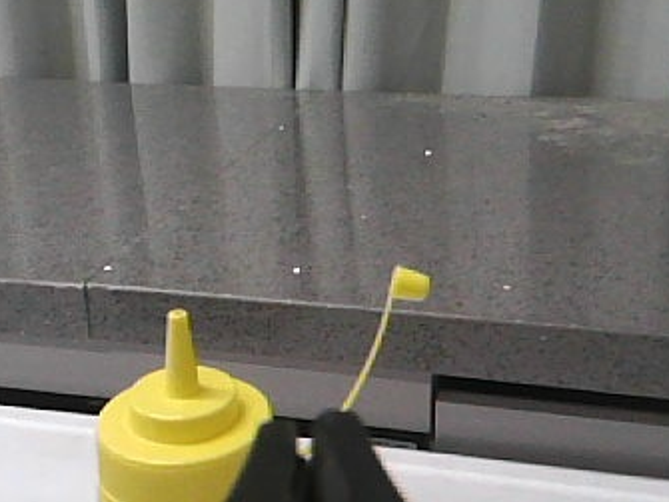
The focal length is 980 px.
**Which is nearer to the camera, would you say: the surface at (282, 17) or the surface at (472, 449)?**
The surface at (472, 449)

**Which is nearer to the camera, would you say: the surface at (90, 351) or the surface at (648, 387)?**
The surface at (648, 387)

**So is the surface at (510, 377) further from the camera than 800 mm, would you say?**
Nope

